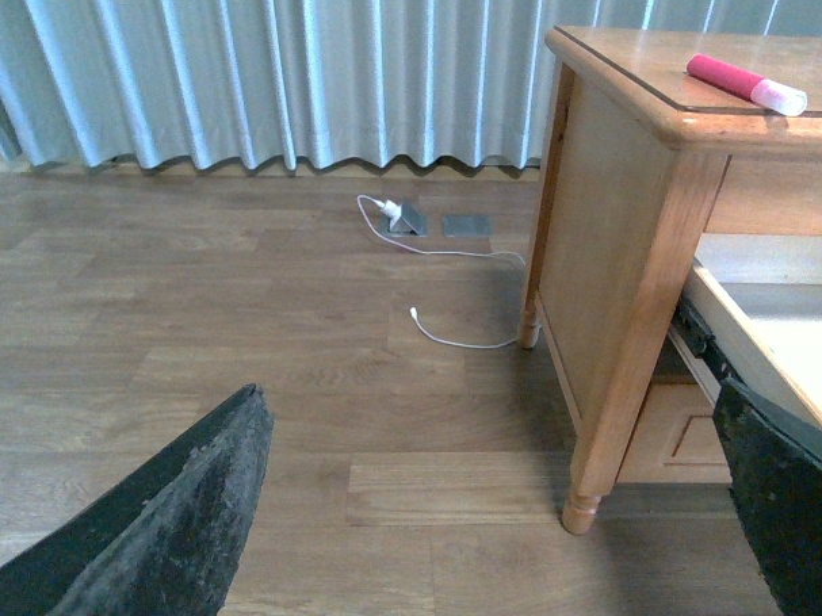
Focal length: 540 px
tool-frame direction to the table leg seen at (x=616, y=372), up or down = down
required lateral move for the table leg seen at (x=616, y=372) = right
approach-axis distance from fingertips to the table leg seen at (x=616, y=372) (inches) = 12.3
